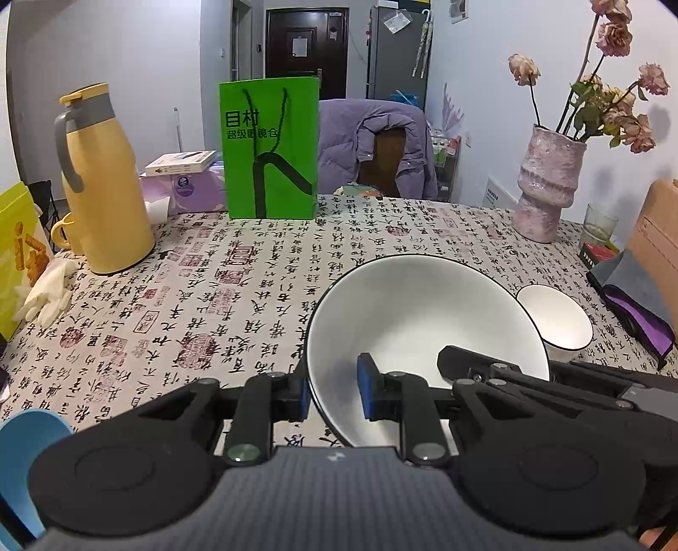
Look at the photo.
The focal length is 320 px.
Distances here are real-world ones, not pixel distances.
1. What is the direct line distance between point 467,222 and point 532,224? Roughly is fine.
15 centimetres
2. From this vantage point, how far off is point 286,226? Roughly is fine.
61 centimetres
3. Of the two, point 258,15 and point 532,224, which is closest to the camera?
point 532,224
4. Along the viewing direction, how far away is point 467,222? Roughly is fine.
66 centimetres
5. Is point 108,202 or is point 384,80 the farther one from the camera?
point 384,80
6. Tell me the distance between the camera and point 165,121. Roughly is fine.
235 centimetres
